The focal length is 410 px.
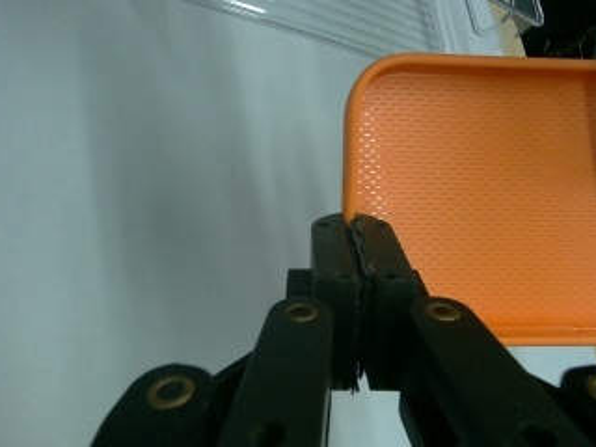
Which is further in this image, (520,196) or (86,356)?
(86,356)

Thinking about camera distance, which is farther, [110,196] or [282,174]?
[282,174]

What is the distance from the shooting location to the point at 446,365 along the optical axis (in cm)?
5.2

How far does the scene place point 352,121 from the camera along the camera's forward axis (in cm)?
8.9

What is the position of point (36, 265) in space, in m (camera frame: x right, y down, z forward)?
(-0.091, 0.015, 0.144)

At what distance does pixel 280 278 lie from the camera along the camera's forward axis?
19.2 centimetres

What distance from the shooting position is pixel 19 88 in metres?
0.156

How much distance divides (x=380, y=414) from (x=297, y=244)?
0.311 feet

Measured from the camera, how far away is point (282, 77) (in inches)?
8.82

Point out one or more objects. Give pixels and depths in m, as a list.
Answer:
- case (522, 187): 0.097 m

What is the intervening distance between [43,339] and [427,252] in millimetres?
129

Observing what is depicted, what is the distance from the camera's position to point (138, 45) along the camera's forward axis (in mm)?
185

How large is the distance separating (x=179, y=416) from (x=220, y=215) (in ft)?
0.455

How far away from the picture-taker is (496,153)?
0.095 m

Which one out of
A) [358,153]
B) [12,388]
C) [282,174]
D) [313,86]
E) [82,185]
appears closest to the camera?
[358,153]

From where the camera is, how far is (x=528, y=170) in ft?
0.315

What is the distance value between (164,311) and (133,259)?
2.4cm

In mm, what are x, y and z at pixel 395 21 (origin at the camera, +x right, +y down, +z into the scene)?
(72, -148, 293)
